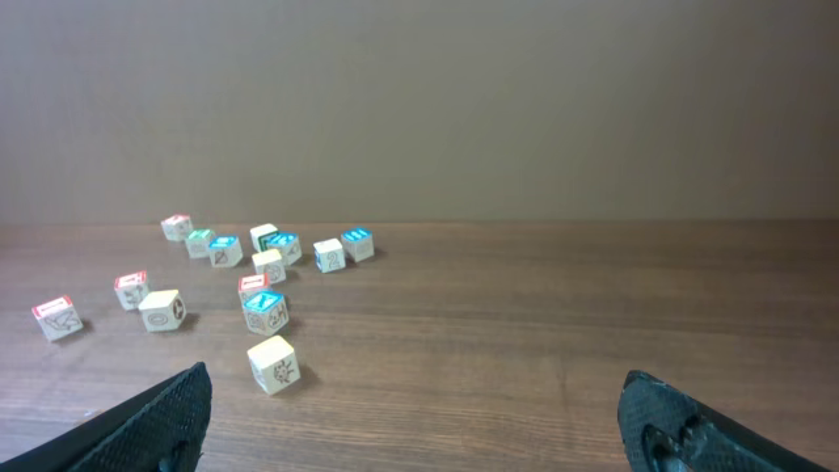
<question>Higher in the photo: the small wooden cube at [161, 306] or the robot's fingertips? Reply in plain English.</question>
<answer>In the photo, the small wooden cube at [161, 306] appears higher than the robot's fingertips.</answer>
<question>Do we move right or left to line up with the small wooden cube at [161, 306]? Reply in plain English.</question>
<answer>With respect to the fingers, the small wooden cube at [161, 306] is located on the left.</answer>
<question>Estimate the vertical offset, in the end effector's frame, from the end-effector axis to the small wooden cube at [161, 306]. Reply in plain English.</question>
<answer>The up/down offset of the small wooden cube at [161, 306] from the tool axis, in the gripper's own frame, is 17.1 cm down.</answer>
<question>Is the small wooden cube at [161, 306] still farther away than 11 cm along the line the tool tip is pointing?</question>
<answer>Yes</answer>
